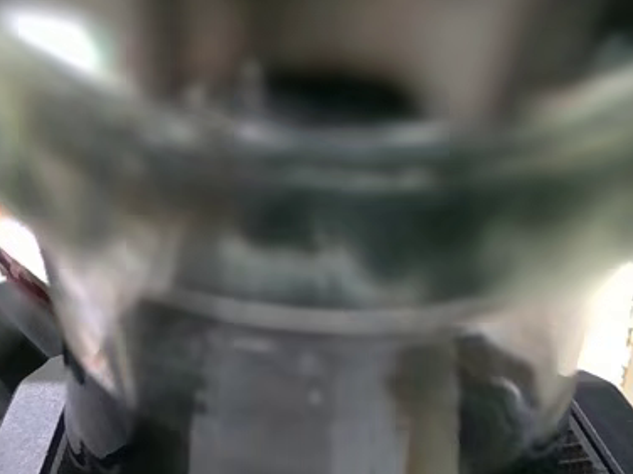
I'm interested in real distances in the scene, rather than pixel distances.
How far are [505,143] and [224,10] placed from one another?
0.029 metres

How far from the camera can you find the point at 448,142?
2.51 inches

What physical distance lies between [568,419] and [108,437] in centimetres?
4.9

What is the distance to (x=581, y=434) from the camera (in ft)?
0.238

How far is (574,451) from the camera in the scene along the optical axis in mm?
72

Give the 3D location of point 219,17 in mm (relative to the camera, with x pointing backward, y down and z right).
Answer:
(-60, -19, -9)

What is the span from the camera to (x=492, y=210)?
0.211 ft

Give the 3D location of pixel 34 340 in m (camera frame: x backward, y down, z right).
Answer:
(-0.093, 0.015, -0.041)

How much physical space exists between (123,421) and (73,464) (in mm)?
13

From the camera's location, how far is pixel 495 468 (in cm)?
6.5

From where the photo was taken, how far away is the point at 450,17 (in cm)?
6.5

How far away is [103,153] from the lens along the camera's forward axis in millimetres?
62

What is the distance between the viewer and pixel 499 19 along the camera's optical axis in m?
0.067

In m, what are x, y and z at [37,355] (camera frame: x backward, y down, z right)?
(-0.093, 0.017, -0.041)

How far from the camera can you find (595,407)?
75mm
